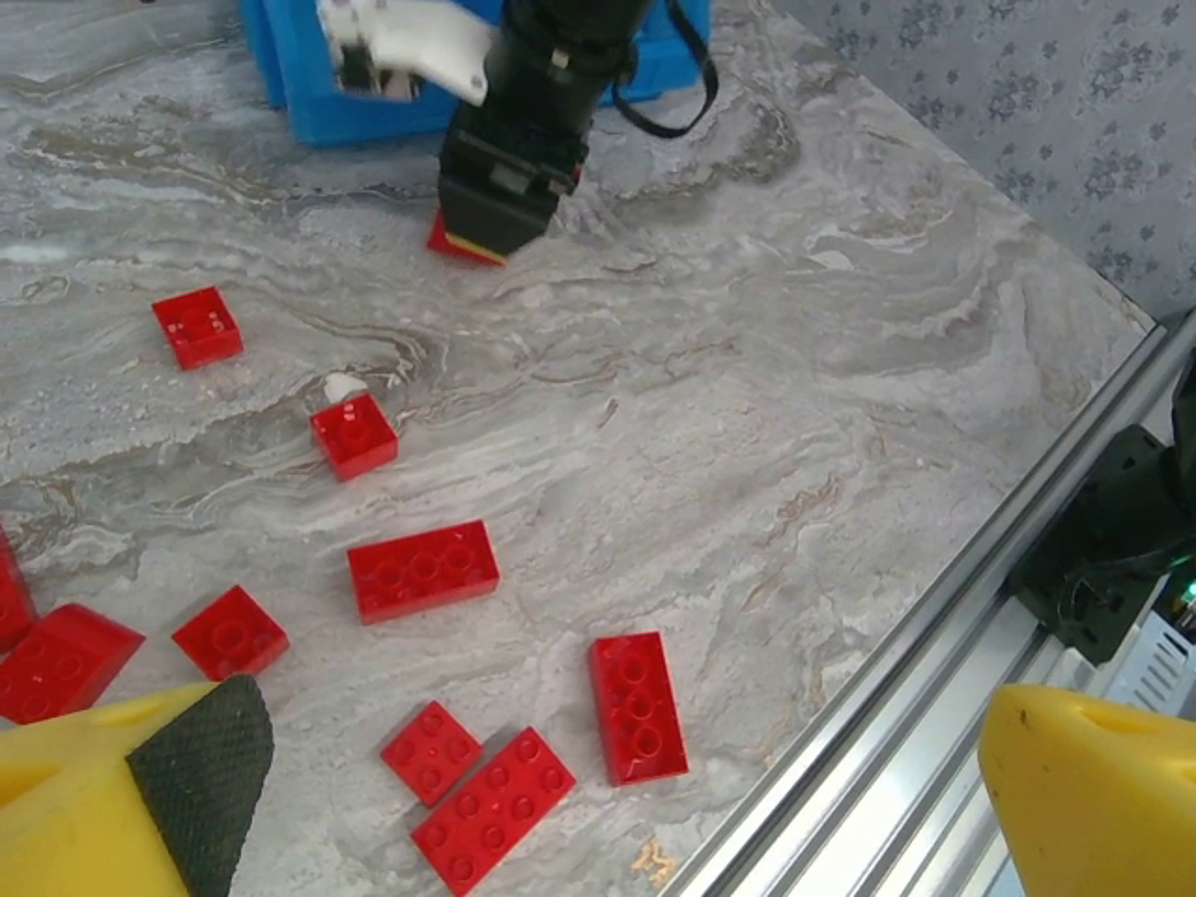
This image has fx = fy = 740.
Q: Measured from the red lego @ [628, 671], is the studded red block @ [468, 836] up or down in the camera frame?
A: down
Q: In the robot's view, is the red lego @ [628, 671] narrower than 0.02 metres? Answer yes or no.
A: no
